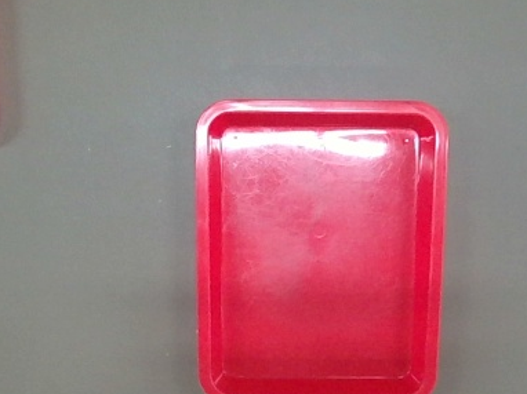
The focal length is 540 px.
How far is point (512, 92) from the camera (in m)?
0.58
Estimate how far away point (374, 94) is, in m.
0.58
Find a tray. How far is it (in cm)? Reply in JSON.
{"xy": [316, 262], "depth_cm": 60.3}
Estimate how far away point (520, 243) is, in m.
0.60
